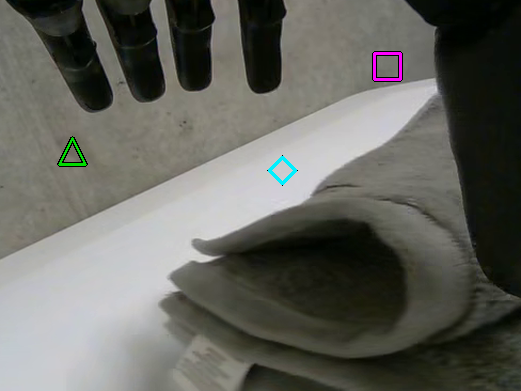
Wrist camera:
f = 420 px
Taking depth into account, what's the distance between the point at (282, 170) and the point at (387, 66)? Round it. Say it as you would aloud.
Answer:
twenty-four inches
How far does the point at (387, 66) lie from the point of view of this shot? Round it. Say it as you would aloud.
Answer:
forty-one inches
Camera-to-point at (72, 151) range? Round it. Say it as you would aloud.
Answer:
twenty-five inches
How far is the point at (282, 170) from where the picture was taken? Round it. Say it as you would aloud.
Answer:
twenty-three inches
